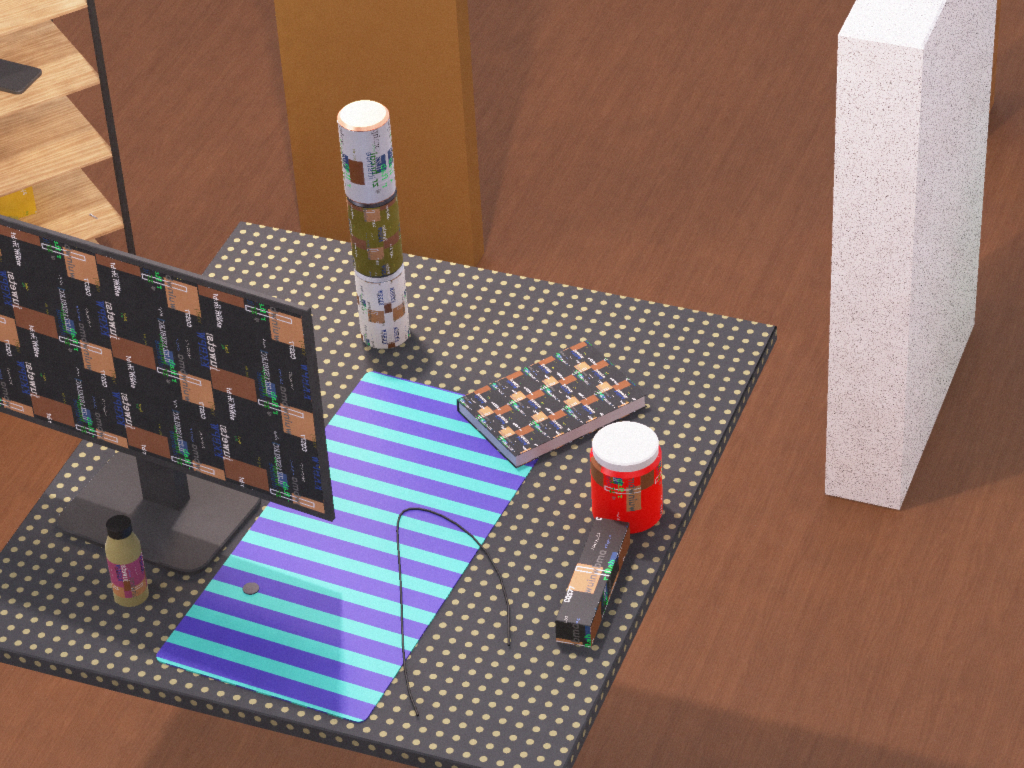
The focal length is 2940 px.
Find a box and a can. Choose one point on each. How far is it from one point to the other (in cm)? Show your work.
Box: pixel (592, 582), depth ~ 352.6 cm
Can: pixel (375, 237), depth ~ 381.4 cm
Gap in the image plane ~ 50.8 cm
Depth gap = 381.4 - 352.6 = 28.8 cm
Straight-line distance = sqrt(gap in the image plane**2 + depth gap**2) = sqrt(50.8**2 + 28.8**2) = 58.4 cm
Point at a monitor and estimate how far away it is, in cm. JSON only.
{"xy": [162, 391], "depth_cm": 355.2}
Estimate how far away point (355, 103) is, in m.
3.742
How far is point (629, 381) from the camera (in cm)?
382.9
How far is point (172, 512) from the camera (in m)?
3.697
